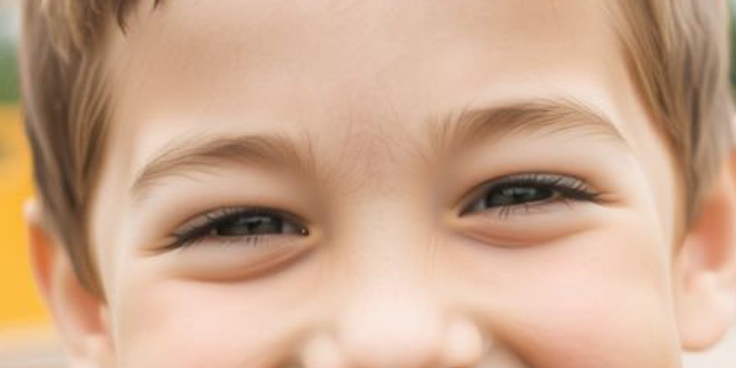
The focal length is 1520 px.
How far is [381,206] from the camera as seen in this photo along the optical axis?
1.31 m

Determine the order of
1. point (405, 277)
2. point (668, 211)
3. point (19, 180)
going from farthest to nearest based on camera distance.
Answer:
point (19, 180), point (668, 211), point (405, 277)

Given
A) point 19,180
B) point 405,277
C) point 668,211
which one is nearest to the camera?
point 405,277

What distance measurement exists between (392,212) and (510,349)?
16 centimetres

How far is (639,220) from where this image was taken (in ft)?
4.63

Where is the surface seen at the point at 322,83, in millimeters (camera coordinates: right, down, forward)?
(-39, -86, 1306)

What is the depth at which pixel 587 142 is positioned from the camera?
4.55ft

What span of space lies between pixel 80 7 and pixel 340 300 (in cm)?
41

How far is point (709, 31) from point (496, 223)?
1.45 ft

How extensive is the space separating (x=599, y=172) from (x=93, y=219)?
0.54 meters

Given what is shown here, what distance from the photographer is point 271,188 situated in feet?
4.41

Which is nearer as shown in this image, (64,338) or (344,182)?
(344,182)

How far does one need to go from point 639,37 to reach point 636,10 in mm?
27

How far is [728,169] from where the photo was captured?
1.73m

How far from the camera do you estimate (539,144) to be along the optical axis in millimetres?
1362

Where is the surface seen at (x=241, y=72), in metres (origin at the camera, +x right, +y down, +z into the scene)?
(-0.11, -0.10, 1.34)

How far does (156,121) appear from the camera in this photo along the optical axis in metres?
1.41

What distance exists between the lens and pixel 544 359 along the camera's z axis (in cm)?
132

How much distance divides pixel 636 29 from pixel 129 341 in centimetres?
57

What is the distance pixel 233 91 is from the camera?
4.40 ft

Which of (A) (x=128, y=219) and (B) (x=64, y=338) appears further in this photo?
(B) (x=64, y=338)

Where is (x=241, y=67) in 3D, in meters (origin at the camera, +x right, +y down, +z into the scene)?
(-0.11, -0.10, 1.34)

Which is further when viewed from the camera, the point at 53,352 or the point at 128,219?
the point at 53,352
